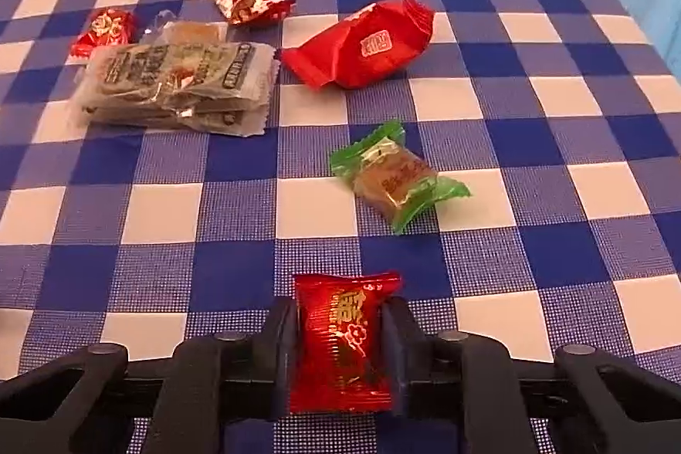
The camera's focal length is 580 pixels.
- the red packet at (x=376, y=41) breadth: 1 inch
- distance camera to the red packet at (x=376, y=41): 9 inches
- 3D dist the red packet at (x=376, y=41) to the red candy at (x=337, y=375): 6 inches
